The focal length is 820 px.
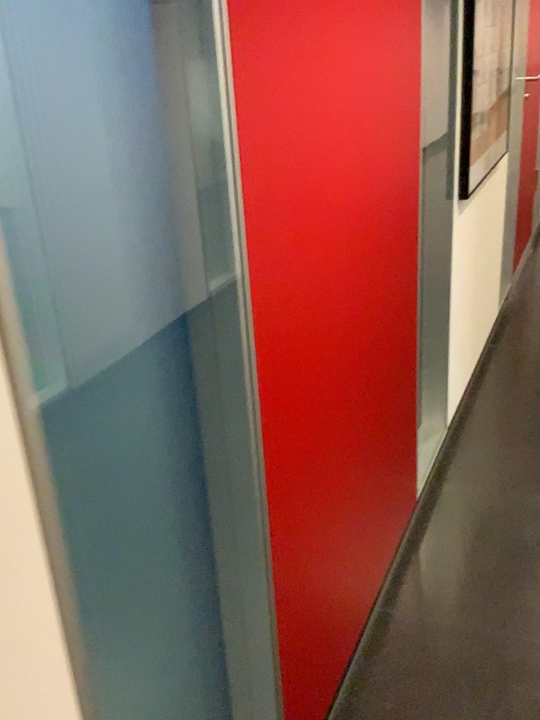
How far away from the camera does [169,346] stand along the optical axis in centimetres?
114

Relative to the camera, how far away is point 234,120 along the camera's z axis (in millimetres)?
1039

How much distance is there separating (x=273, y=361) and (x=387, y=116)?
0.78 metres

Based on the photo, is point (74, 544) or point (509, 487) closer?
point (74, 544)

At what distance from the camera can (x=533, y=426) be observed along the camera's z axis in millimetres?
2927

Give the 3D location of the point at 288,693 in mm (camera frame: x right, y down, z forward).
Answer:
(33, 595, 1432)

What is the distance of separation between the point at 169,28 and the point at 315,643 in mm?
1167

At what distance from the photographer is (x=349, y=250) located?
1575mm

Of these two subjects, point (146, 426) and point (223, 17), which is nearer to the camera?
point (223, 17)

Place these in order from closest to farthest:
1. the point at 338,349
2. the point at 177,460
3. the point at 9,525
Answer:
1. the point at 9,525
2. the point at 177,460
3. the point at 338,349

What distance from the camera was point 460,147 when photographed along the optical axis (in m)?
2.55

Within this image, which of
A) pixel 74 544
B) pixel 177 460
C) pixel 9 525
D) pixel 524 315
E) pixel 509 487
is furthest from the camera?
pixel 524 315

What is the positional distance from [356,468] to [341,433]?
0.16m

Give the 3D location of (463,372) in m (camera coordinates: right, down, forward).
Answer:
(0.75, 0.05, 3.13)

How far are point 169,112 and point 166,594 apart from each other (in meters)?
0.67

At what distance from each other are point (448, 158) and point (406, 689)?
148 centimetres

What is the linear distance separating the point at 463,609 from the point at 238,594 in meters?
0.95

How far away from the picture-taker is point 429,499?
2518mm

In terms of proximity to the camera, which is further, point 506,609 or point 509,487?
point 509,487

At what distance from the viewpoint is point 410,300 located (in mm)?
2131

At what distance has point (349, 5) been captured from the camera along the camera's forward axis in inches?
56.3

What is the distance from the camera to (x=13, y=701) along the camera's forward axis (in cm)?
70

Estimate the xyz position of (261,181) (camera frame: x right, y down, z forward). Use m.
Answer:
(-0.01, -0.24, 1.13)
